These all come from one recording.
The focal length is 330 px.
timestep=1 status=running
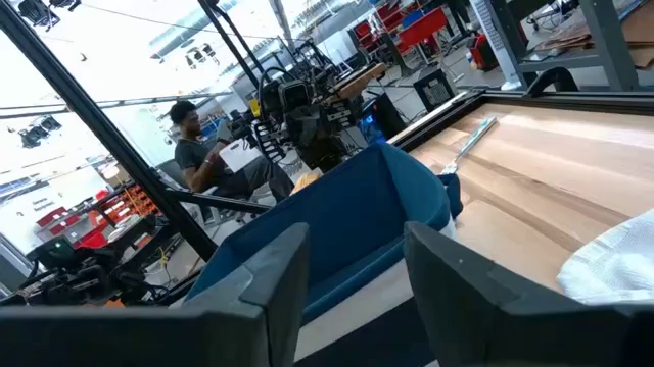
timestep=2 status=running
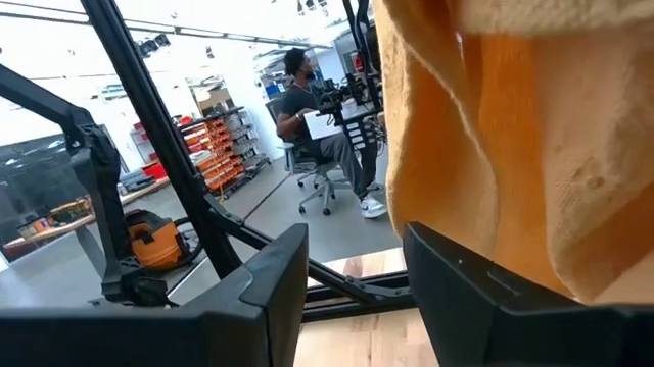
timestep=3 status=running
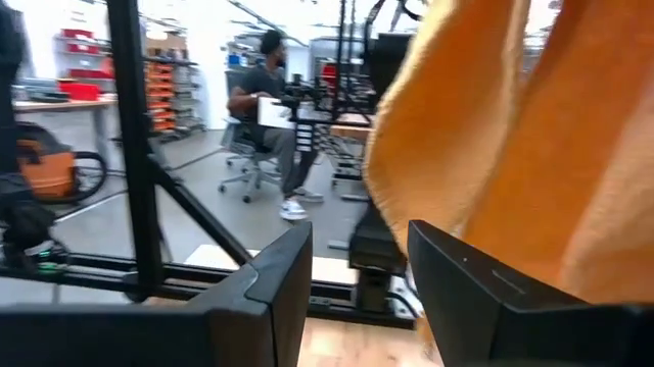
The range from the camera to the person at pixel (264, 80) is 249.3 centimetres.
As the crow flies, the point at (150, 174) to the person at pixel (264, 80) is 216.4 centimetres.
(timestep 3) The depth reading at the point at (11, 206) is 52.9 centimetres.
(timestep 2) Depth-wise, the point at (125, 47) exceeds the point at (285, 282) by 39.6 centimetres.
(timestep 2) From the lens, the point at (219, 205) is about 55.1 centimetres away.
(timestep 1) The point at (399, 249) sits 20.2 centimetres from the camera.
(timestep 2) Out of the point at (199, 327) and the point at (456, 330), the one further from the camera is the point at (456, 330).
